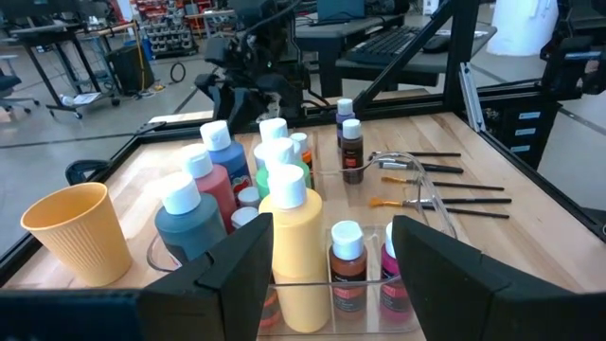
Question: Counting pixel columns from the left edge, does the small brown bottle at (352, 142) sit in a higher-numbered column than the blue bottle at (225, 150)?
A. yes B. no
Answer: A

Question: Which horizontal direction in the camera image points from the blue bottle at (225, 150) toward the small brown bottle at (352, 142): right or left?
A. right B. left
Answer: A

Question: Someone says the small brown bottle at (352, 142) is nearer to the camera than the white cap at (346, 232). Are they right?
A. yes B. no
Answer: B

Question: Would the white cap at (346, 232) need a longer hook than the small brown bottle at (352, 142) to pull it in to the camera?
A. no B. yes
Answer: A

